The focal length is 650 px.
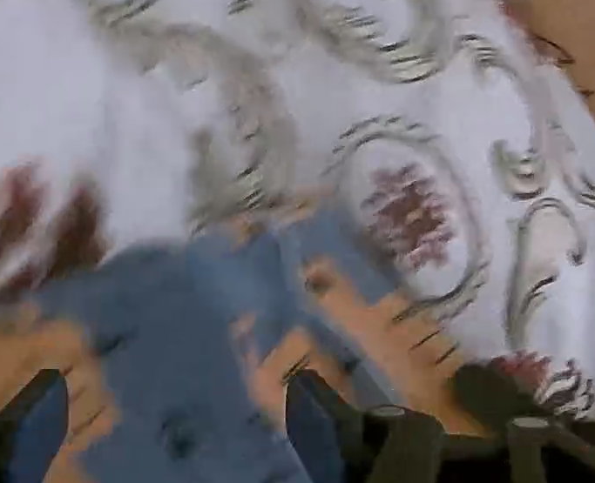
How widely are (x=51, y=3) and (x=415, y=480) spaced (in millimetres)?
203

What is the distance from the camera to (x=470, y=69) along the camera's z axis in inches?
11.39

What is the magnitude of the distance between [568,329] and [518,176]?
77mm

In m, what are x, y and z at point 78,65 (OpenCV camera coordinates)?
(-0.075, -0.062, 0.212)

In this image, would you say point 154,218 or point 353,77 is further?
point 353,77

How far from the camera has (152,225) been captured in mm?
228

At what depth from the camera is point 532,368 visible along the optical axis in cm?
28.5

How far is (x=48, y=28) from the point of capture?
0.207m

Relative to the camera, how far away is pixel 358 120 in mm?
271

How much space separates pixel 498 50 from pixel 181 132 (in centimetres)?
16.6

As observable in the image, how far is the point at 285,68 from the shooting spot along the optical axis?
0.890 feet

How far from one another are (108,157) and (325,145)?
9.4 centimetres

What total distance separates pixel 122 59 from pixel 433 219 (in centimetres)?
14.4

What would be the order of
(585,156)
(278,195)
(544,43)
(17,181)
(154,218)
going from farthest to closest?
(544,43) → (585,156) → (278,195) → (154,218) → (17,181)

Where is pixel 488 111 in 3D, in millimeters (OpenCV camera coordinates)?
(91, -59, 291)

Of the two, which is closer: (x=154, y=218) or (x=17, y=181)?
(x=17, y=181)

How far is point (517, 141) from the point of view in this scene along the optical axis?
297 mm

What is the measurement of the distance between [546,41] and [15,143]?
1.178 feet

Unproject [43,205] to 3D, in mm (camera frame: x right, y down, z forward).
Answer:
(-80, -11, 193)

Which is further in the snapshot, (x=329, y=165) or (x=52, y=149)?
(x=329, y=165)

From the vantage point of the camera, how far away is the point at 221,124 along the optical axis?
264mm

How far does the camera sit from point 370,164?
0.270 meters

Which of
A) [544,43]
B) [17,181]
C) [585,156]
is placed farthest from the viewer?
[544,43]
